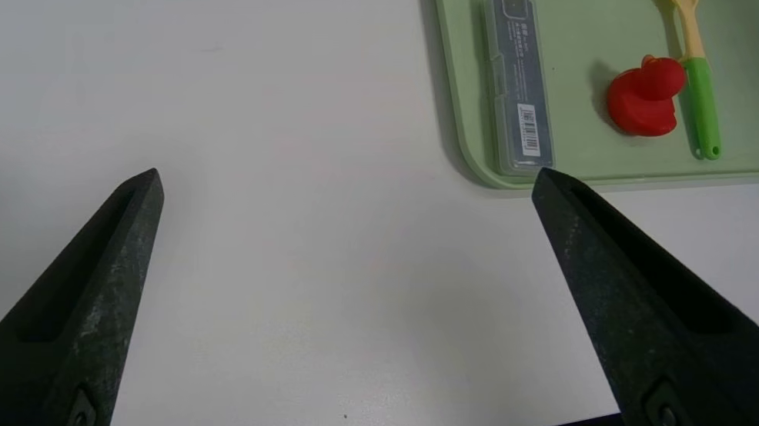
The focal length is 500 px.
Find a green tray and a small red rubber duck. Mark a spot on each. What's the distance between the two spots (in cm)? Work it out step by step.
Green tray: at (607, 13), depth ≈ 36.6 cm
Small red rubber duck: at (641, 92), depth ≈ 32.9 cm
Difference across the image ≈ 6.7 cm
Depth difference = 36.6 - 32.9 = 3.7 cm
Straight-line distance = √(difference across the image² + depth difference²) = √(6.7² + 3.7²) = 7.7 cm
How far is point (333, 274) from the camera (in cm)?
27.9
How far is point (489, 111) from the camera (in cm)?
32.3
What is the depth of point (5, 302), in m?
0.238
